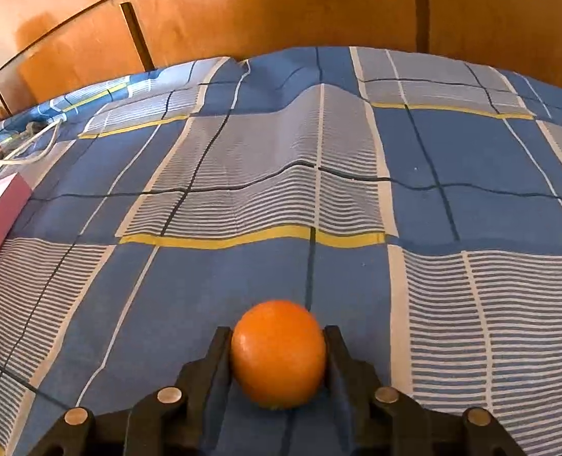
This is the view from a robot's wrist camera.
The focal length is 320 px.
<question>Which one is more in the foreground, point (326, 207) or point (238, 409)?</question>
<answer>point (238, 409)</answer>
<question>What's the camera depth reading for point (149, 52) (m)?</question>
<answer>0.391 m</answer>
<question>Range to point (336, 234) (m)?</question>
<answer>0.156 m</answer>
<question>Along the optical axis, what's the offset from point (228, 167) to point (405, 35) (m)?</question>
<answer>0.114 m</answer>
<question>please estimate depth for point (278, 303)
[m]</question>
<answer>0.109 m</answer>
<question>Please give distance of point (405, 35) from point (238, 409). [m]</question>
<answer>0.434 m</answer>
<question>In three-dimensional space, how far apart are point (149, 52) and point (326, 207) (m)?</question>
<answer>0.404 m</answer>
